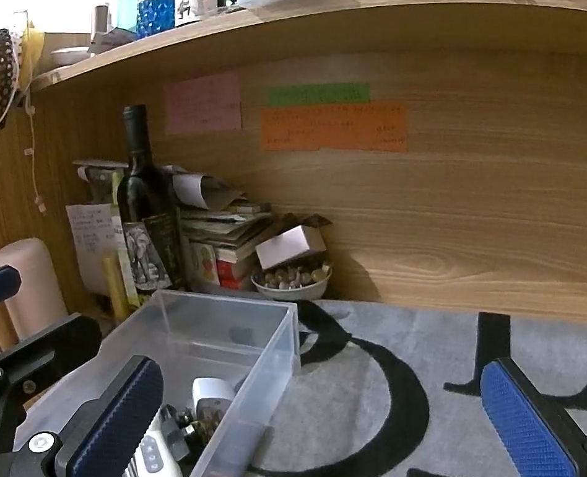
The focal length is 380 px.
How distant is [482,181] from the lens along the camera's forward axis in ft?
1.42

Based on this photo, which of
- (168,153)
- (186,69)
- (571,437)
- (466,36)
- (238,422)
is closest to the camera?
(571,437)

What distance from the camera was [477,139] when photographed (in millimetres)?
417

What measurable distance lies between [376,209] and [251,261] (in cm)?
18.2

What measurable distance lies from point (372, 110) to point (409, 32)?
0.498 feet

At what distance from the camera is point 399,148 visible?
1.518 ft

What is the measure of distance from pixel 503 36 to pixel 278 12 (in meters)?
0.21

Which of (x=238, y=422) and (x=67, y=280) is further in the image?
(x=67, y=280)

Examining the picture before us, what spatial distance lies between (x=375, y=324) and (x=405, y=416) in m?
0.15

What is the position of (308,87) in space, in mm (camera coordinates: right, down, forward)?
(18, -202, 484)

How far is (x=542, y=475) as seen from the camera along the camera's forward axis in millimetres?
60

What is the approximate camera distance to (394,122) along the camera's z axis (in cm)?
45.4

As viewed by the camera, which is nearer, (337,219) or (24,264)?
(24,264)

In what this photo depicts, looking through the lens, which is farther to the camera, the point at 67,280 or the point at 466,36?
the point at 67,280

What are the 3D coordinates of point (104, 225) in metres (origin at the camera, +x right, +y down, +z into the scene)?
(-0.275, -0.022, 0.510)

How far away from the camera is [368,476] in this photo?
246mm

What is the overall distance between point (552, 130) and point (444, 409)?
1.127ft

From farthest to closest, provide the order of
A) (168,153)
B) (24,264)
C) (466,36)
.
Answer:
(168,153)
(24,264)
(466,36)

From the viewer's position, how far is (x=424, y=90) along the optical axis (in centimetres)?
42.5

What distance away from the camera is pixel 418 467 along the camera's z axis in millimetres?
247

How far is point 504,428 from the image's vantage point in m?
0.08

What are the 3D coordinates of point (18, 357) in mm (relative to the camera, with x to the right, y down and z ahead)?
(-94, 38, 100)

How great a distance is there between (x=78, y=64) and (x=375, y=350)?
472mm
